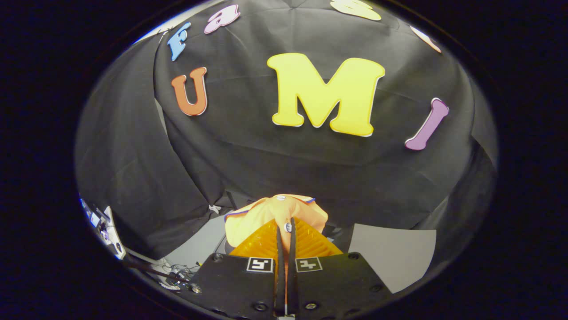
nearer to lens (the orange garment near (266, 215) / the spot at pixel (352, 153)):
orange garment near (266, 215)
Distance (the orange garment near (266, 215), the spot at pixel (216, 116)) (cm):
63
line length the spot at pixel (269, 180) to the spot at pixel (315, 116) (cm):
50
